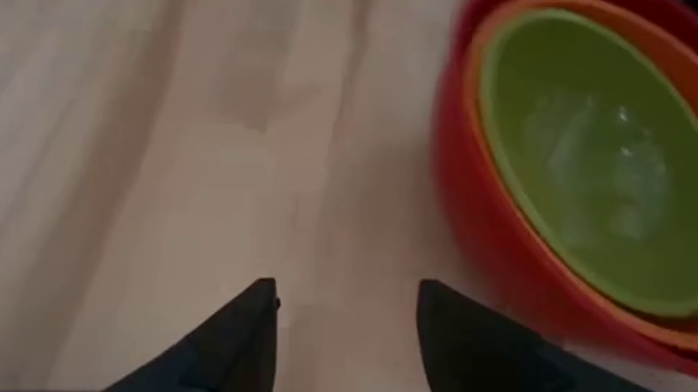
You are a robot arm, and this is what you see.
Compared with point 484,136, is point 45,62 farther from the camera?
Yep.

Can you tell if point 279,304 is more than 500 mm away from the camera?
Nope.

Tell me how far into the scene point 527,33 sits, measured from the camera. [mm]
285

